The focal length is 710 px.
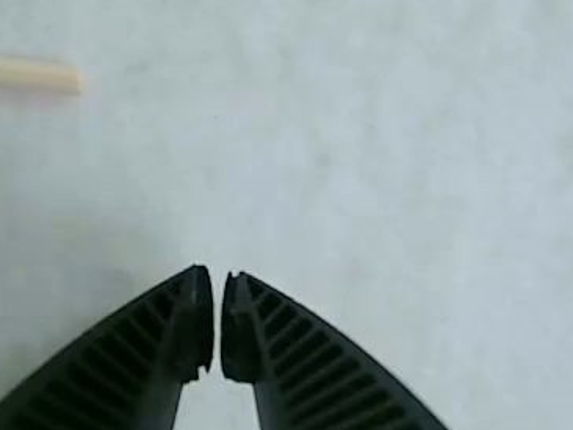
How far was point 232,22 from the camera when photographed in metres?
0.185

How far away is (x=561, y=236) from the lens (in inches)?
9.36

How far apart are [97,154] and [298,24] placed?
0.213 ft

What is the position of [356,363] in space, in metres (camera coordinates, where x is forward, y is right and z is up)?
(0.106, 0.010, -0.022)

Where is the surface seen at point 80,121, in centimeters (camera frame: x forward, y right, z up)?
(17.0, -5.0, 2.3)

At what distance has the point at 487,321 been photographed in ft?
0.747

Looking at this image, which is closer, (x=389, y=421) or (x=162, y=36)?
(x=389, y=421)

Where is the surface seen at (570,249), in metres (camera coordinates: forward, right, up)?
(0.240, 0.093, -0.011)

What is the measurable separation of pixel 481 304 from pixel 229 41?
113 millimetres

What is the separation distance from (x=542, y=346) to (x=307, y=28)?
12.9 cm

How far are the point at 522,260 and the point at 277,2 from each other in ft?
0.371

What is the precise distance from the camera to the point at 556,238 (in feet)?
0.778

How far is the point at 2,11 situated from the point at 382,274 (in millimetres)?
124

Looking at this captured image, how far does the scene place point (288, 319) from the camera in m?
0.119

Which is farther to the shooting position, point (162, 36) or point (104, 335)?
point (162, 36)

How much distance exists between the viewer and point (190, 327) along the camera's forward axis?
12.1 centimetres

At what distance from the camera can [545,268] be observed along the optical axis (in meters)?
0.236

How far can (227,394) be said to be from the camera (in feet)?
0.622

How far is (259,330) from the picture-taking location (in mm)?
116
